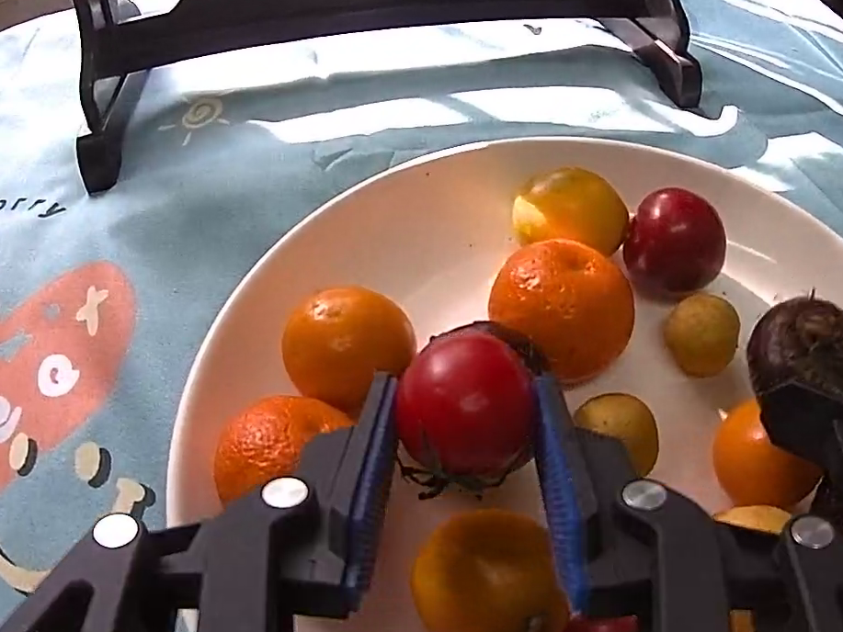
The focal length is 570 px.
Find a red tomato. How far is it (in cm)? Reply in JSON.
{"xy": [464, 401], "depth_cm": 10.4}
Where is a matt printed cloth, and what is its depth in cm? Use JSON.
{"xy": [3, 176], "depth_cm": 23.6}
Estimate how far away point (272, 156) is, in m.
0.249
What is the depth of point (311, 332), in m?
0.150
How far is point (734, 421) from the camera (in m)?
0.143
